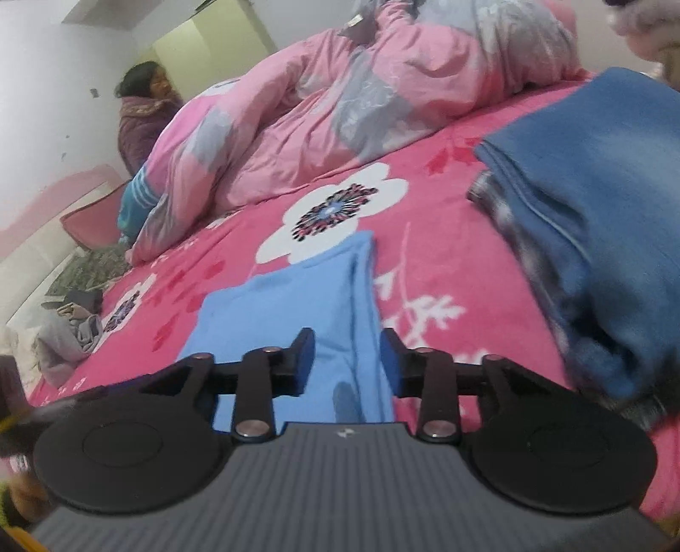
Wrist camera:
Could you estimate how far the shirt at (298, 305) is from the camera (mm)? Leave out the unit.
277
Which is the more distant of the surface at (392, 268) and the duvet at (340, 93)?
duvet at (340, 93)
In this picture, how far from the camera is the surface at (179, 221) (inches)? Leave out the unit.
31.3
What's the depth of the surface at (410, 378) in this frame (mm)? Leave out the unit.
88
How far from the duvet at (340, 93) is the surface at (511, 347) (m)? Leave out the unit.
0.656
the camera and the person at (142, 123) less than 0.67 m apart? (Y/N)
N
